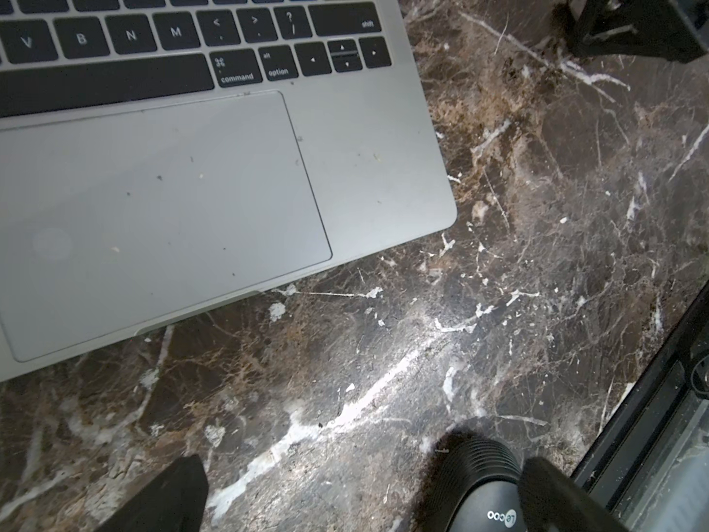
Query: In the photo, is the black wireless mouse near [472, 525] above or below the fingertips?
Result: Below
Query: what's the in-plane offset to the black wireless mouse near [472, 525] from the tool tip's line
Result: Right: 6.1 cm, down: 9.8 cm
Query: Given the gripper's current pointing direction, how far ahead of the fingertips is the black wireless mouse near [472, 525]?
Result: 4.1 cm
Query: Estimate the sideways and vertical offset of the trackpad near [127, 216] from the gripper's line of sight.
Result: Left: 10.2 cm, up: 5.1 cm
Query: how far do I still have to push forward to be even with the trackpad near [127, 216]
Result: 7.8 cm
